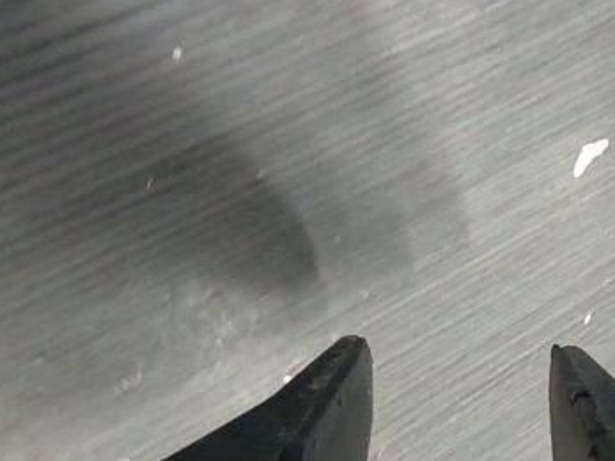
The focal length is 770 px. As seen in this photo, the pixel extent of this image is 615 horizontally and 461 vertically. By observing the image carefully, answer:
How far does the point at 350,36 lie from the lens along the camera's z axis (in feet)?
0.402

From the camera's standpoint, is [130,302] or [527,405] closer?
[130,302]

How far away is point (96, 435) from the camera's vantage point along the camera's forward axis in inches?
5.93

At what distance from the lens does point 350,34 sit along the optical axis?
4.81 inches

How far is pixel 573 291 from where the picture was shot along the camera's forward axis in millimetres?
199

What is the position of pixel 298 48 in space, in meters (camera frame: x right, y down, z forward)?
(-0.001, -0.028, 0.120)

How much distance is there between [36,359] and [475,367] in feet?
0.360

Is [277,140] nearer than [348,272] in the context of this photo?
Yes

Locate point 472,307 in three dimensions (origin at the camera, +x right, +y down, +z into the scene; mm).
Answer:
(40, 19, 182)

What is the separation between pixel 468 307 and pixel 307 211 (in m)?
0.060

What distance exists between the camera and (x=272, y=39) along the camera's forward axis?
4.62 inches

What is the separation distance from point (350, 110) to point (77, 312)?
5.5 cm

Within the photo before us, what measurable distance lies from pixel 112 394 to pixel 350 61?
0.073 metres

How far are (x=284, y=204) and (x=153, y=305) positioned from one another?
1.10 inches

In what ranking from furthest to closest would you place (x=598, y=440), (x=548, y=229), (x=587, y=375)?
(x=548, y=229), (x=587, y=375), (x=598, y=440)

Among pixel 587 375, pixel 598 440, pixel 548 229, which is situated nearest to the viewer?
pixel 598 440

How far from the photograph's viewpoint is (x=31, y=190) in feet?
0.382

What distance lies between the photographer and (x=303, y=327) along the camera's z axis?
159 millimetres

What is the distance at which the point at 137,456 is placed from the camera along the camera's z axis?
6.29 inches

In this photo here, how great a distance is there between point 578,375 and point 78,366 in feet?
0.274

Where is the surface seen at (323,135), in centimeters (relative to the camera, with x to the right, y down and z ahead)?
(0.3, -1.6, 13.2)

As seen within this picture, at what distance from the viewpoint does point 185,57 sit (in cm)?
11.4

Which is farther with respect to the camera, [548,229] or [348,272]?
[548,229]
